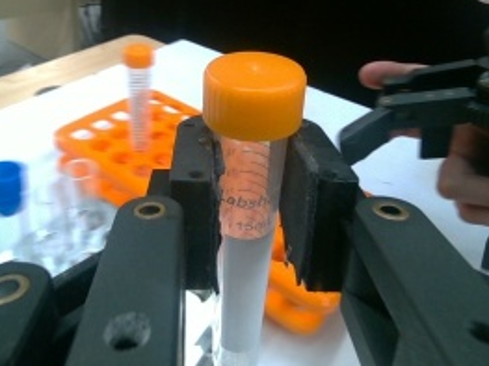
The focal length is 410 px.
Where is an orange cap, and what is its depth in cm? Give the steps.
Pixel: (253, 95)
Endpoints: (203, 96), (303, 96)
Apparent size = 303 - 203 = 100 px
True size ~ 2.1 cm
Distance from the camera = focal length * true size / apparent size = 410 * 2.1 / 100 = 8.6 cm
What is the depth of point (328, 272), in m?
0.082
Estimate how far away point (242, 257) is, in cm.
10.2
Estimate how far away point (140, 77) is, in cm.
28.5
